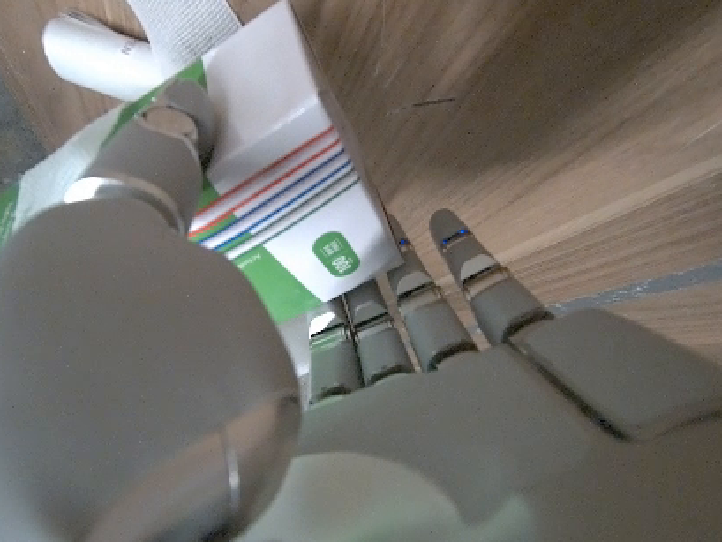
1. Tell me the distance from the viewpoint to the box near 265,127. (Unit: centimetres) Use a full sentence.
Along the camera's viewing axis, the box near 265,127 is 10 cm out.
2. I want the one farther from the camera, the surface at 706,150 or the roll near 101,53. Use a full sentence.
Between the surface at 706,150 and the roll near 101,53, the more distant from the lens is the roll near 101,53.
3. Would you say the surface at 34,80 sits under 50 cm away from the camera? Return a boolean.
true
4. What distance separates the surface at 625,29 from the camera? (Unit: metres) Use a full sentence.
The range from the camera to the surface at 625,29 is 0.15 m.
